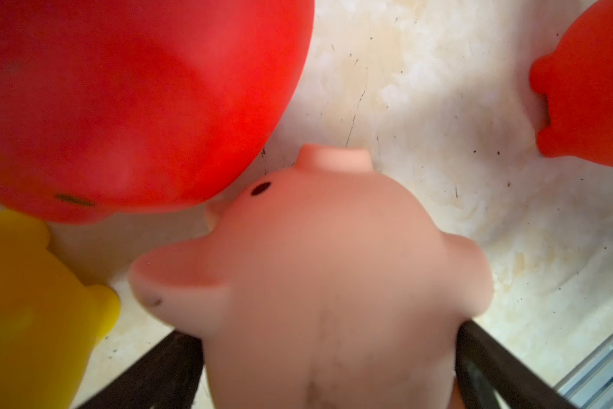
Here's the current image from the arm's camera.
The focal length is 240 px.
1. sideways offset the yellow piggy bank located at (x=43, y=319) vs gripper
9.6 cm left.
